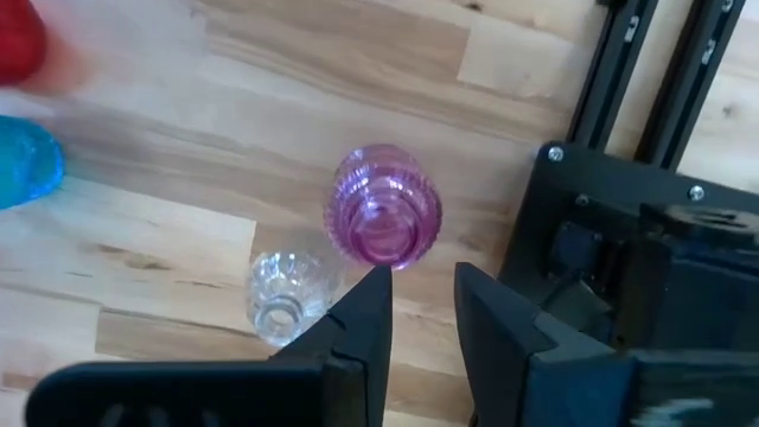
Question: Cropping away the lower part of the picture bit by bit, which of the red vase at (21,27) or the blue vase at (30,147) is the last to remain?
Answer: the red vase

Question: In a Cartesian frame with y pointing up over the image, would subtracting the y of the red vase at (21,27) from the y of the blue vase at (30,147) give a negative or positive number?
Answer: negative

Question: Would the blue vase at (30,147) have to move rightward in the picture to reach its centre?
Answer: yes

